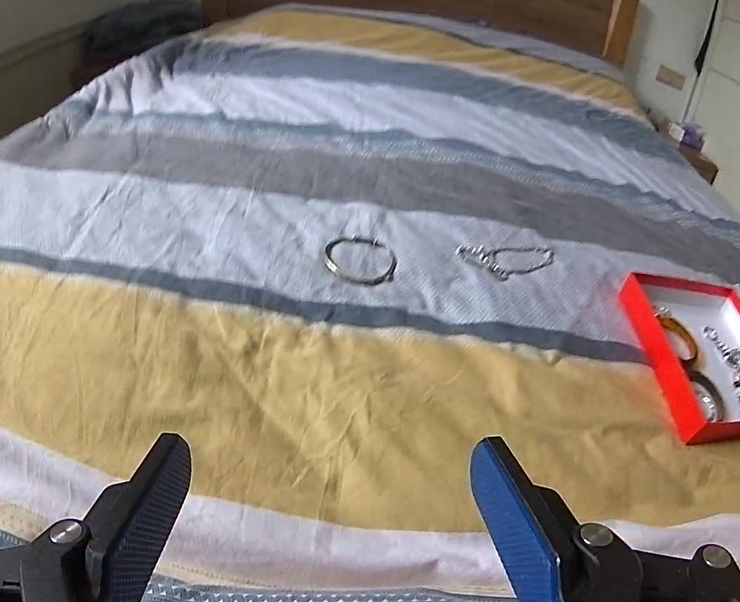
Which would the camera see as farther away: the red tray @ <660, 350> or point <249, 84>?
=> point <249, 84>
